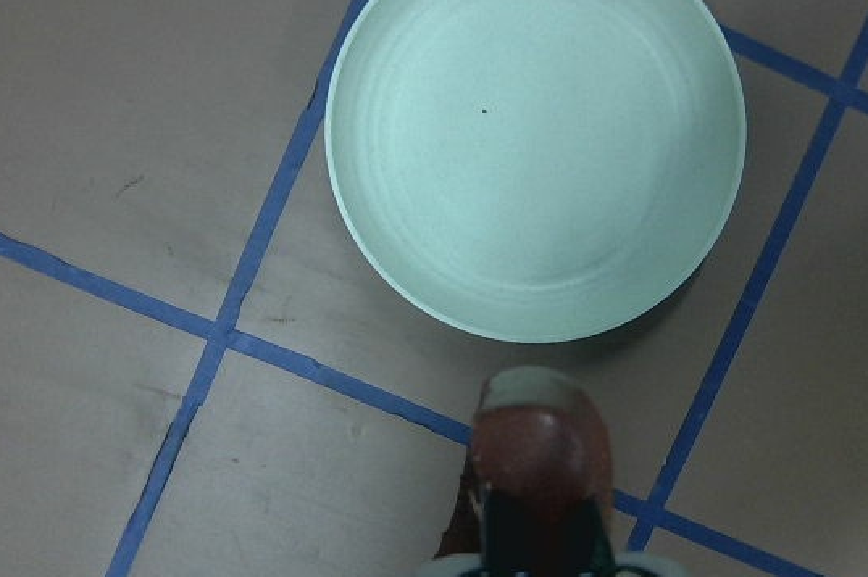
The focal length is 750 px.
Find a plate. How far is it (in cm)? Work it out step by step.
Pixel: (534, 110)
Edges: (326, 131), (744, 131)
Span in pixels = 744 − 326 = 418 px
Real span ≈ 20.0 cm
Distance from the camera = focal length × real span / span in pixels = 750 × 20.0 / 418 = 35.9 cm
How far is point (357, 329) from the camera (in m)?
0.38
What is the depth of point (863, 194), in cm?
38.3
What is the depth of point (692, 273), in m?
0.38
